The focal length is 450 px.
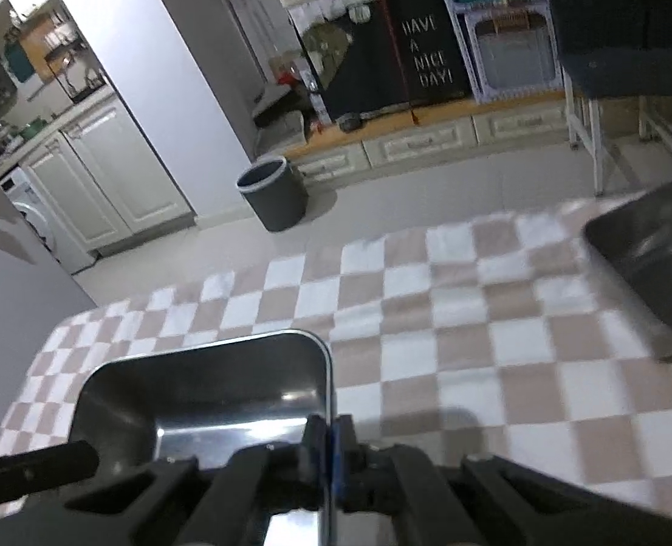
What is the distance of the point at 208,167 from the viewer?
6.906 feet

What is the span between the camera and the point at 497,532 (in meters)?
0.063

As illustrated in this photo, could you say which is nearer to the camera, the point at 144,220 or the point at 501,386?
the point at 501,386

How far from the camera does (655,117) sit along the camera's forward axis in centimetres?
143.2

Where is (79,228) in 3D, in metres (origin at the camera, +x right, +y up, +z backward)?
(-1.589, 0.311, -2.488)

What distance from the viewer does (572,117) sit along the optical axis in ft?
5.200

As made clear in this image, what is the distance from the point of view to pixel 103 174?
2.194m

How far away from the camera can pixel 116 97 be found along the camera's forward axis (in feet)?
6.169

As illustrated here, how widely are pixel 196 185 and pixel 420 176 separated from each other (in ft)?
3.605

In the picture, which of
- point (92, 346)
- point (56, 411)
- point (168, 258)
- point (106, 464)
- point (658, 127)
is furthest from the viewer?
point (168, 258)

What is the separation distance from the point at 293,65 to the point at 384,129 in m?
0.661

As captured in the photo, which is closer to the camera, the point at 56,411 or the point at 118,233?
the point at 56,411

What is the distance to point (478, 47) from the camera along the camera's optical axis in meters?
1.557

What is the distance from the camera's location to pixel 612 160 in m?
1.556

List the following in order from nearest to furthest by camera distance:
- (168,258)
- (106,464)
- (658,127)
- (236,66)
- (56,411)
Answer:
(106,464) → (56,411) → (658,127) → (236,66) → (168,258)

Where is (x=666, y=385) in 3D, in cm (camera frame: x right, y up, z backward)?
(19.8, -6.1, -21.1)

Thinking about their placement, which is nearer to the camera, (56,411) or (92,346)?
(56,411)

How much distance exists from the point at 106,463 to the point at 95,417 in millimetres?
22

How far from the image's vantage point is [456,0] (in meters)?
1.452

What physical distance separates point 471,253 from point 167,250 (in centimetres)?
224.7

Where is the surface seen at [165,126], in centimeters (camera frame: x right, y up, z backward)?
(-79.8, 70.8, -195.8)

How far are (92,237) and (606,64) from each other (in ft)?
9.258

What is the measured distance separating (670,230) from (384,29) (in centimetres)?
165.5
